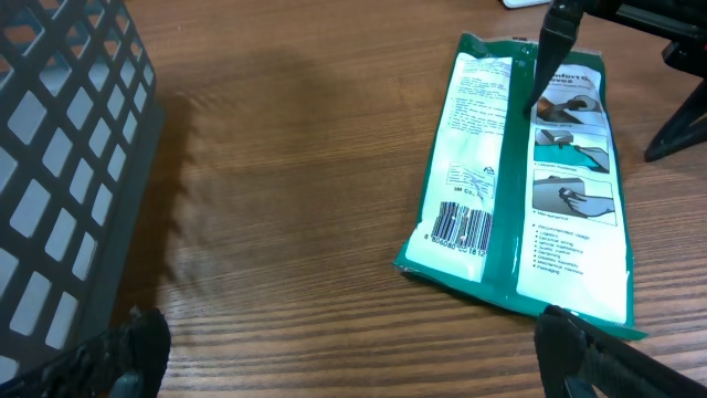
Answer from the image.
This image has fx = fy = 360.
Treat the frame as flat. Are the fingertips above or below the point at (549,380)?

above

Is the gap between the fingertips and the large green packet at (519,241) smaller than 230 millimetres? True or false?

true

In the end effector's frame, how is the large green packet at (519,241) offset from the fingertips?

104 millimetres right, 51 millimetres down, 121 millimetres forward

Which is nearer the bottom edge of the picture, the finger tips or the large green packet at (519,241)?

the finger tips

